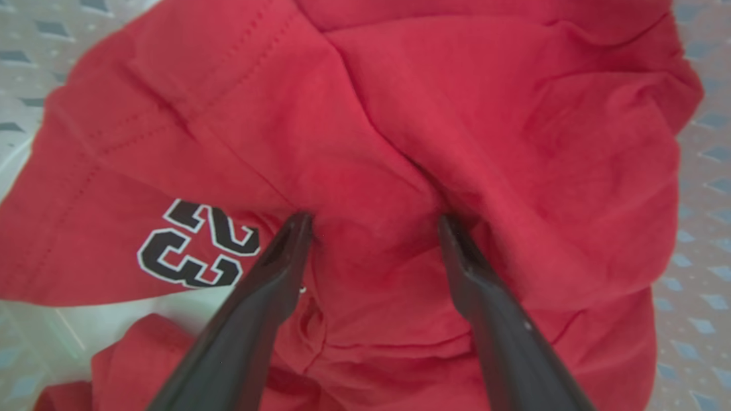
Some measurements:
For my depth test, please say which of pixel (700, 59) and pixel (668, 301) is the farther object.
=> pixel (668, 301)
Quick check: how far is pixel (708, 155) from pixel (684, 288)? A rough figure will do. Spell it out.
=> five centimetres
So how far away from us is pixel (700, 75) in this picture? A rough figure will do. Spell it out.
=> nine centimetres
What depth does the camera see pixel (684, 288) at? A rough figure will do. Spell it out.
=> eleven centimetres
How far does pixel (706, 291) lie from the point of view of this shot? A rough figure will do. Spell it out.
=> ten centimetres
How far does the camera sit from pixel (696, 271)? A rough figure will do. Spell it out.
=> ten centimetres
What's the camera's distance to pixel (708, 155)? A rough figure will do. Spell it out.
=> nine centimetres
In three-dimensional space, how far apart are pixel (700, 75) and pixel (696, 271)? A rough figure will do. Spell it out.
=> seven centimetres
